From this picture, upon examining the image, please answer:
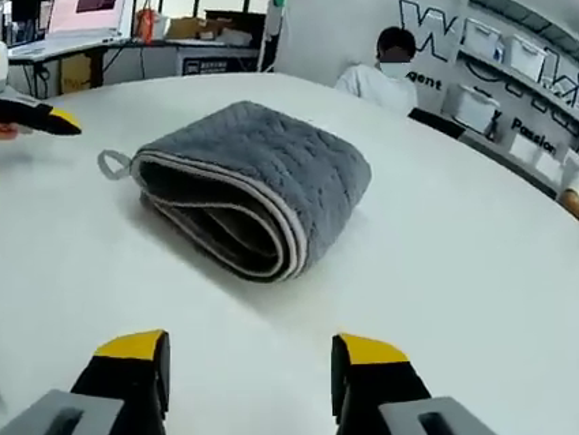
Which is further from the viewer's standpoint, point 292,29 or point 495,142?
point 292,29

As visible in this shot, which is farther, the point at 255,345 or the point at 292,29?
the point at 292,29

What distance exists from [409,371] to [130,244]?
0.701ft

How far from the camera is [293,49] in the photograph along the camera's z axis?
2.418 metres

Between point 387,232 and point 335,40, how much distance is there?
8.376ft

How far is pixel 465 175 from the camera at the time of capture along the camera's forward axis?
22.43 inches

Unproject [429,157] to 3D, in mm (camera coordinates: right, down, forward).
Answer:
(329, -132, 602)

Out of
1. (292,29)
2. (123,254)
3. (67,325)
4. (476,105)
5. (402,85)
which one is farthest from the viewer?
(292,29)

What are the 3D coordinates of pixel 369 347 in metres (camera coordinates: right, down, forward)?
(0.030, 0.046, 0.093)

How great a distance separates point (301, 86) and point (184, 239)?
88.7 cm

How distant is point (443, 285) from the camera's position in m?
0.253

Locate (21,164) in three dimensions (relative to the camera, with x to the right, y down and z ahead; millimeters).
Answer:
(-342, -63, 244)

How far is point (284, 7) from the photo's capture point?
204.1 cm

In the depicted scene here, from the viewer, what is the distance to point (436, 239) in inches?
12.57

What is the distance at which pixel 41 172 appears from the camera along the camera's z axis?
0.245m

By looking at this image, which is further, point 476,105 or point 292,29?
point 292,29

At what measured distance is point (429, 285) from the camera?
250 mm

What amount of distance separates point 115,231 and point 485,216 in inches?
21.06

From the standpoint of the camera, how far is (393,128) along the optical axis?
73.0 centimetres

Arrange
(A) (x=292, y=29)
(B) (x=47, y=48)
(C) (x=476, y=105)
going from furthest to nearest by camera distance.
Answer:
1. (A) (x=292, y=29)
2. (C) (x=476, y=105)
3. (B) (x=47, y=48)

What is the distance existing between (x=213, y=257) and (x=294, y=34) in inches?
108.73

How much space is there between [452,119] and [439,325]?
2068 mm

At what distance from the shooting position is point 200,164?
0.192m
